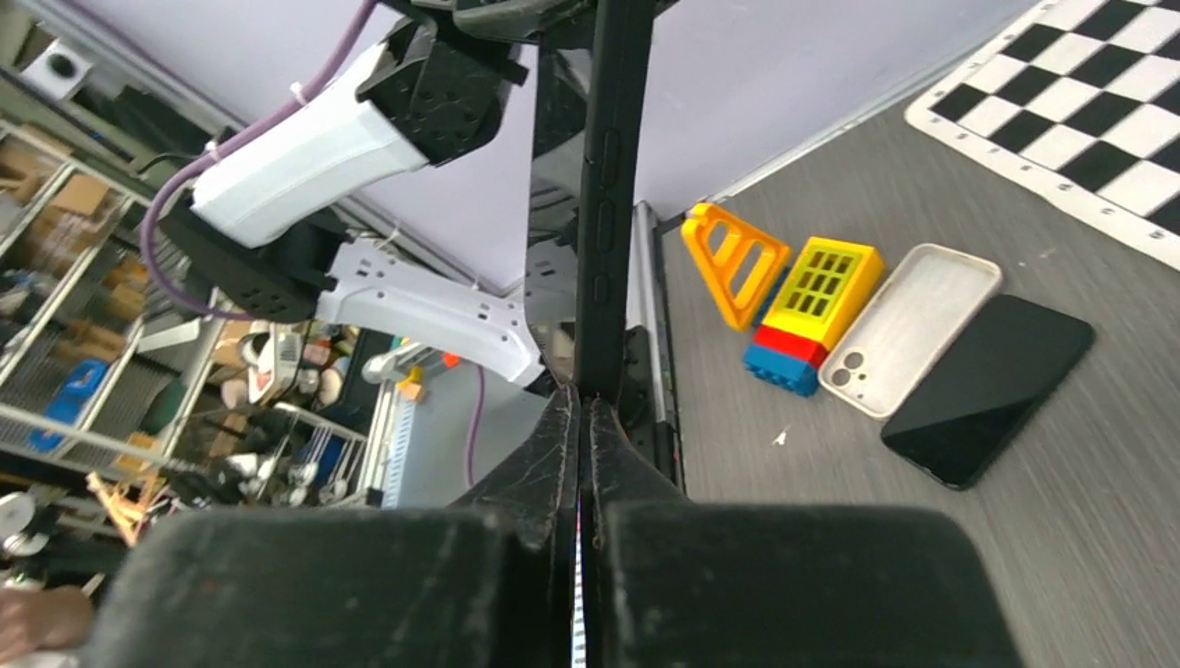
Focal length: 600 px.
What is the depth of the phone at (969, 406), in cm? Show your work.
Real size ≈ 14.6 cm
Edges: (918, 467), (1051, 309)
Apparent size = sqrt((1051 - 918)^2 + (467 - 309)^2) = 207 px
Distance from the camera = focal length * real size / apparent size = 600 * 14.6 / 207 = 42.3 cm
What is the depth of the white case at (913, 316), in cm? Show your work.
Real size ≈ 15.3 cm
Edges: (844, 399), (966, 255)
Apparent size = sqrt((966 - 844)^2 + (399 - 255)^2) = 189 px
Distance from the camera = focal length * real size / apparent size = 600 * 15.3 / 189 = 48.6 cm
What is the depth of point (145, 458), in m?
3.002
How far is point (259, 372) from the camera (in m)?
2.809
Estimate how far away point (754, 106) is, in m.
0.717
